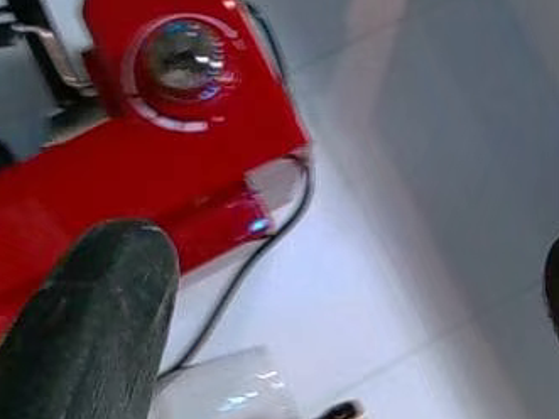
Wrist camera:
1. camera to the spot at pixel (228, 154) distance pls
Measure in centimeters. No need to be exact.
43 centimeters.
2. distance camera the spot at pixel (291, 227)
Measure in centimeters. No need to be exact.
64 centimeters.
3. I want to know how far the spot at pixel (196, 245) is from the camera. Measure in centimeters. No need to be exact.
45 centimeters.
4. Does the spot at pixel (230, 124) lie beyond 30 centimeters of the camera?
Yes.
